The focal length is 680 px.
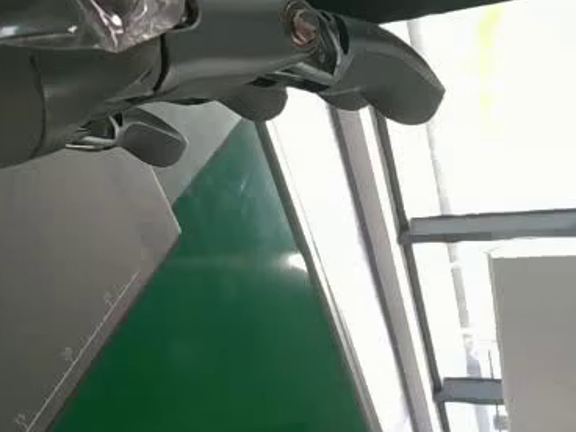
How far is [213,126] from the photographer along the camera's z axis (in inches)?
23.01

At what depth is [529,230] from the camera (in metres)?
2.366

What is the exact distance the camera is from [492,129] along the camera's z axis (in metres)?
2.254

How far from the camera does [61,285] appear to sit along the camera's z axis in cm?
35.4

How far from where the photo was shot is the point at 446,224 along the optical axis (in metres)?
2.512

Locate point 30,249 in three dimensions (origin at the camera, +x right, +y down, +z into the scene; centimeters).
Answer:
(-12.9, 1.7, 33.4)

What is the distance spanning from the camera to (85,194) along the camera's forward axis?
384 millimetres

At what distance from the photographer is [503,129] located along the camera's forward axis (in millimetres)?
2241

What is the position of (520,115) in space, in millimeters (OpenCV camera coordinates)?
(734, -316, 2188)

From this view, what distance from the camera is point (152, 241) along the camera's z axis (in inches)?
17.60

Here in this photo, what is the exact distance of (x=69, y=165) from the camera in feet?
1.236
